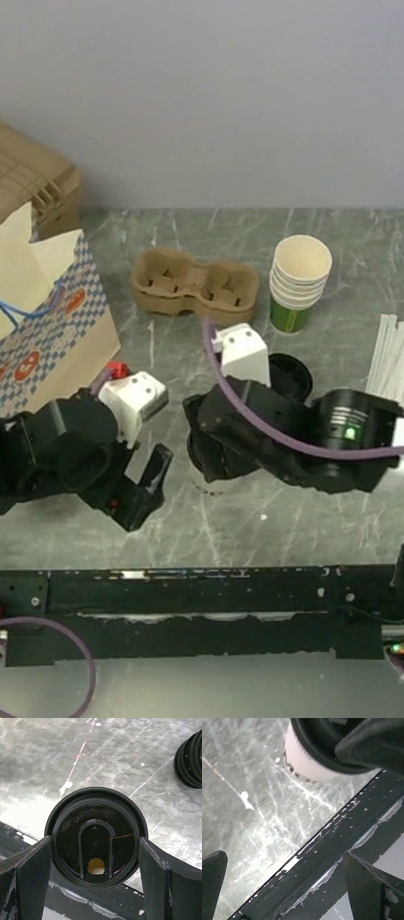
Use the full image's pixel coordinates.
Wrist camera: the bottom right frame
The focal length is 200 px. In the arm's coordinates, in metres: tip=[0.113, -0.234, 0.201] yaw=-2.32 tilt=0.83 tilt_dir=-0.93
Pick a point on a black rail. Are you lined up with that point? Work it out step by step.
Black rail: pixel (318, 872)
Where the gripper would land, going straight down: (266, 833)
Error right in the picture: about 0.092 m
Error up in the picture: about -0.069 m
Picture right, in the arm's axes = (cos(yaw), sin(yaw)) = (cos(-2.32), sin(-2.32)) = (-0.681, -0.732)
Picture up, in the arm's axes = (-sin(yaw), cos(yaw)) = (0.732, -0.681)
Move = error right * picture right + error up * picture up = 0.092 * (-0.681, -0.732) + (-0.069) * (0.732, -0.681) = (-0.113, -0.020) m
Target = tip + move = (0.113, -0.234) + (-0.113, -0.020) = (0.000, -0.254) m
Length of the move = sqrt((-0.113)^2 + (-0.020)^2) = 0.115 m
Lined up (within 0.02 m)? 0.115 >= 0.02, so no
